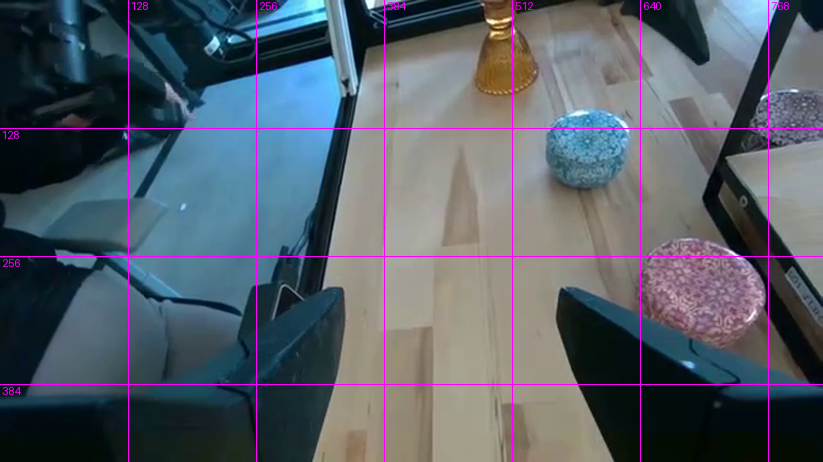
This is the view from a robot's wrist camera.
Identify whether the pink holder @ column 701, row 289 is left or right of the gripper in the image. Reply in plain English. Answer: Right.
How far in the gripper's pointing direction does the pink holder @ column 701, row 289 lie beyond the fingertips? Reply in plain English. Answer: Around 11.4 centimetres to go.
